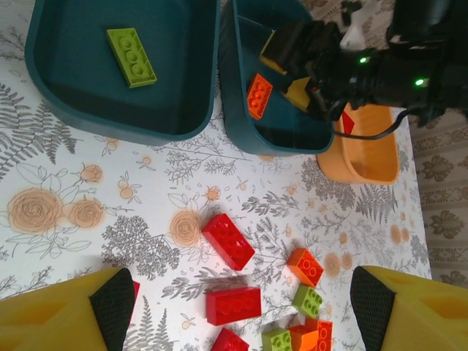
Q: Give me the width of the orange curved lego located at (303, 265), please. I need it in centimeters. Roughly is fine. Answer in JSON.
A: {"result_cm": 4}
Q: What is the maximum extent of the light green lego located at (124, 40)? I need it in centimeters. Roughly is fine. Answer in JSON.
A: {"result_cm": 7}
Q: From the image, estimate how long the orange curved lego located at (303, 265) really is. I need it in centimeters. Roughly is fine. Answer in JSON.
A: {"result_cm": 5}
